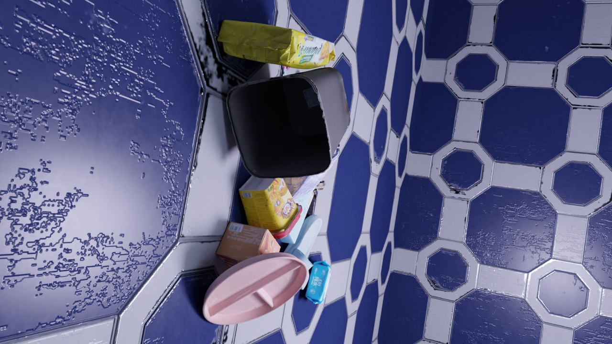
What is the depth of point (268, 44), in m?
0.850
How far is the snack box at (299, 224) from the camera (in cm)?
118.2
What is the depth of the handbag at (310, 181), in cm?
106.6
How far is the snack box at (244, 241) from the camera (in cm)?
93.8
